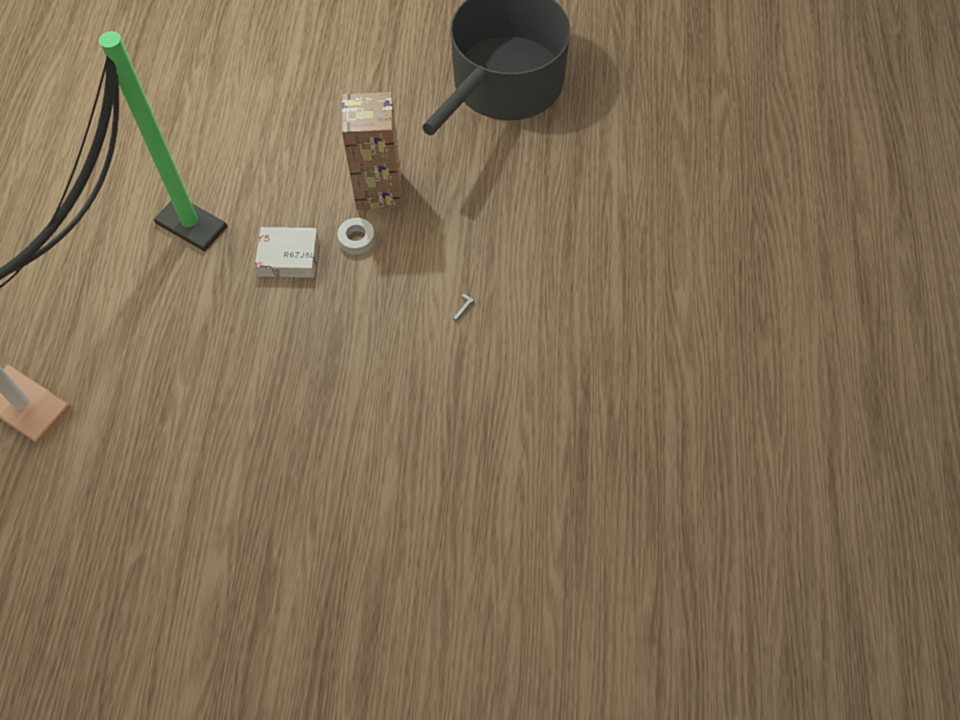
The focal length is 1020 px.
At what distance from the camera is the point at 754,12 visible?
1865mm

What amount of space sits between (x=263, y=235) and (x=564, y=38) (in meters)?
0.61

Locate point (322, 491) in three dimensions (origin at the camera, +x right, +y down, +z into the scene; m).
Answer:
(-0.223, 0.186, 1.440)

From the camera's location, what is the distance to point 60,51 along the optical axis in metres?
1.83

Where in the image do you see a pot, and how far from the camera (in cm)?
[507, 50], 181.9 cm

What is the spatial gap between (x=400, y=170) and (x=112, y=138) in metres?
0.48

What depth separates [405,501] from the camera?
1.43 metres

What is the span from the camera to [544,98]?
172.9 cm

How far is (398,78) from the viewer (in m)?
1.79

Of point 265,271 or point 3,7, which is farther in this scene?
point 3,7

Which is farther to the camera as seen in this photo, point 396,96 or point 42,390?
point 396,96

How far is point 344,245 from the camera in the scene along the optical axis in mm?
1611

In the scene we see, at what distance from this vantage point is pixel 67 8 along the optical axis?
1878 millimetres

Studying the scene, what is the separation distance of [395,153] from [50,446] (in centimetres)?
66.5

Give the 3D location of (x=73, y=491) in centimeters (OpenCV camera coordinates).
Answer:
(-57.5, 18.6, 144.2)

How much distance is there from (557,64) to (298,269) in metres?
0.55

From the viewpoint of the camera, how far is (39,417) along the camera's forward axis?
1.48 meters

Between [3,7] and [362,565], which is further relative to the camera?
[3,7]
